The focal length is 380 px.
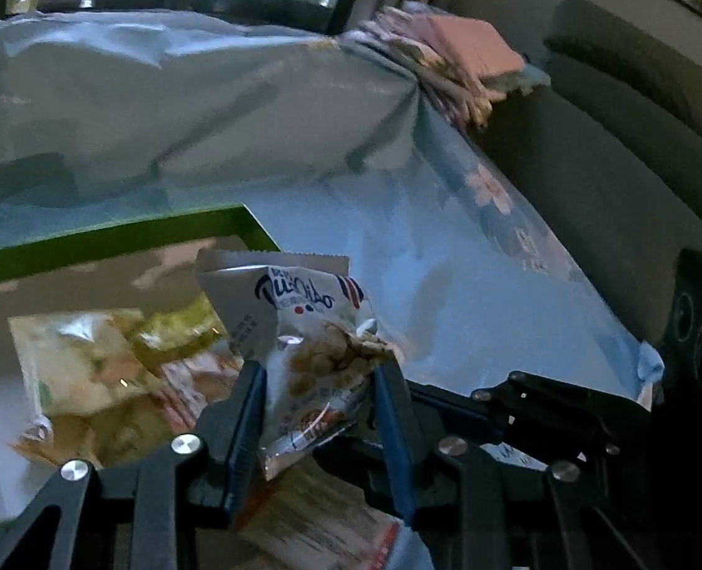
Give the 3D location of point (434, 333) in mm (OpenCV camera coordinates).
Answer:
(89, 51, 394)

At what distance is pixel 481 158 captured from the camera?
69.8 cm

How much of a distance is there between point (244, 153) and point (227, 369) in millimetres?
378

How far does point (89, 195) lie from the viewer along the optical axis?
1.183 feet

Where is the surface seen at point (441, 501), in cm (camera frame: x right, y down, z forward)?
(1.9, 4.3, 6.6)

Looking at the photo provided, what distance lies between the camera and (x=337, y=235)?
46.5 centimetres

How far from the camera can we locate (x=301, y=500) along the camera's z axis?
211mm

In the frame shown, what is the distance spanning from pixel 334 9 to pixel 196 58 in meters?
1.101

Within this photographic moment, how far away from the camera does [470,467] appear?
0.071m

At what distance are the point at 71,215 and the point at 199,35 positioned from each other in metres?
0.325

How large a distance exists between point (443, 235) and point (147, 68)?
487mm

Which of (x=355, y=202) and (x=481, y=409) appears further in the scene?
(x=355, y=202)

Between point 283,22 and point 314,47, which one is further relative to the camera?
point 283,22

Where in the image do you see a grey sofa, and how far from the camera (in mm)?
(634,169), 666 mm

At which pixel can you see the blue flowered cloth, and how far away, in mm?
(448,274), 490 mm

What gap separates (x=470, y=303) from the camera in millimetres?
465

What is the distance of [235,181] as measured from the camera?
0.480 m

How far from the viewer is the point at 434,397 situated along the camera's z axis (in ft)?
0.448

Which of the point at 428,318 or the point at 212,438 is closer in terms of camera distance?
the point at 212,438
